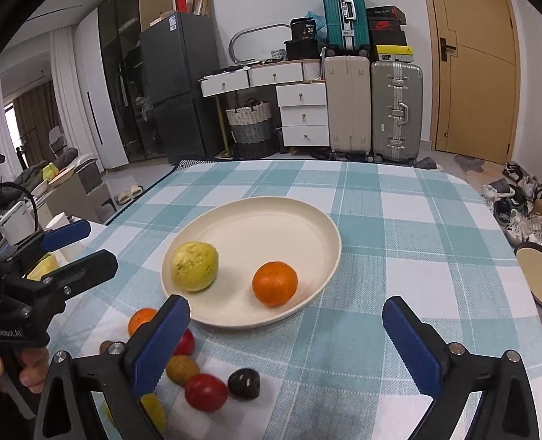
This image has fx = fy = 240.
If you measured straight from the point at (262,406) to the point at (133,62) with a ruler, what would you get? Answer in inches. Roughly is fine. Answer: 118 inches
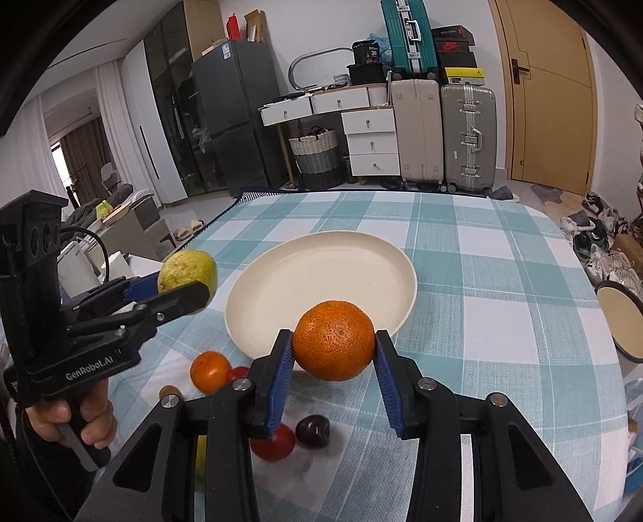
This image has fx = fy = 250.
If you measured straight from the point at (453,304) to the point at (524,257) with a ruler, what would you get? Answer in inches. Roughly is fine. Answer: 6 inches
